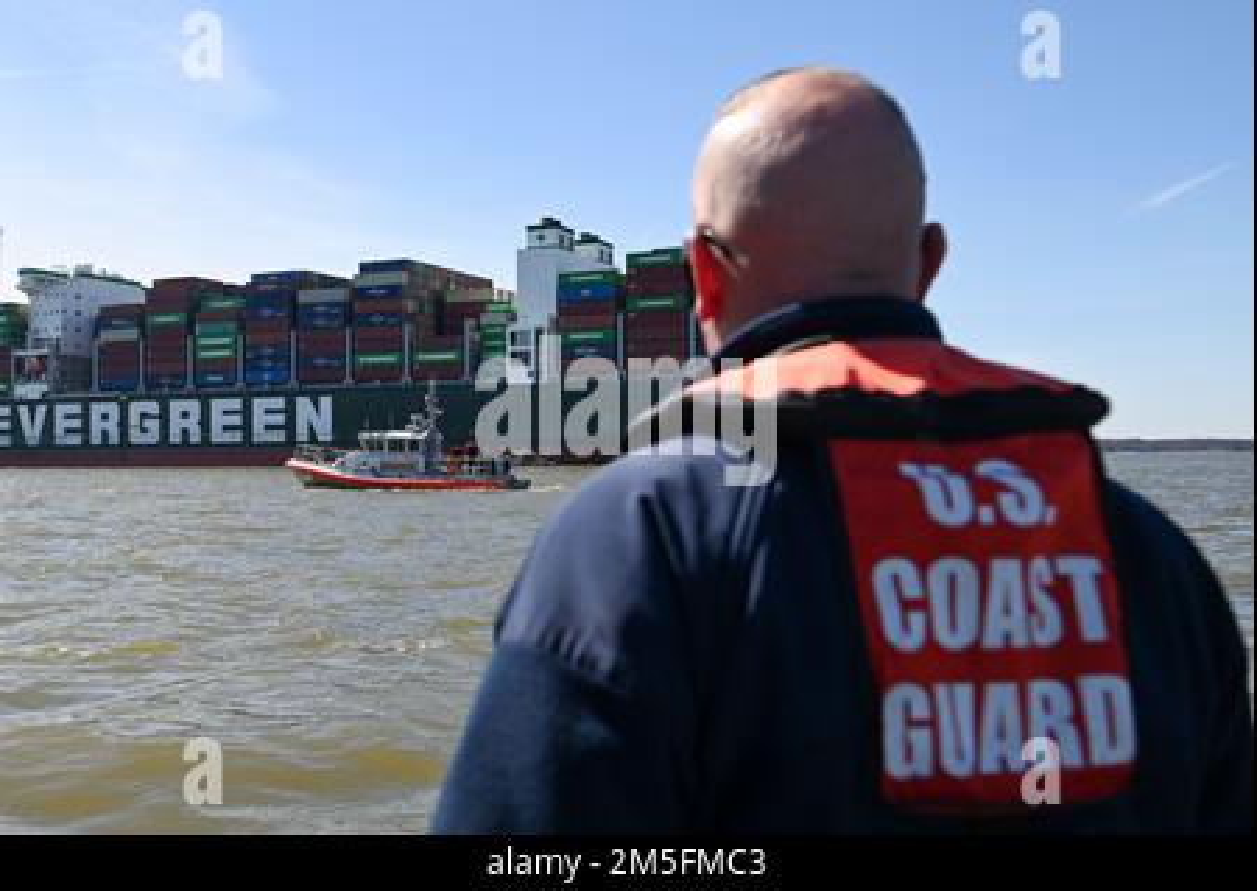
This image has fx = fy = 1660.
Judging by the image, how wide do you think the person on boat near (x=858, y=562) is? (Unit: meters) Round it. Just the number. 0.53
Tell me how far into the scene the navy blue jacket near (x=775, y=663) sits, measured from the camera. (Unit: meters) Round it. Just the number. 1.12
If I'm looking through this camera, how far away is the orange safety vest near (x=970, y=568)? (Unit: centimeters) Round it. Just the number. 115
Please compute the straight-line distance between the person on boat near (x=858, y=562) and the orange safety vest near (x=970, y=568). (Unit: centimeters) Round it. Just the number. 8
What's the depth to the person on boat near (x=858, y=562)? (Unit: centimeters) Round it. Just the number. 113
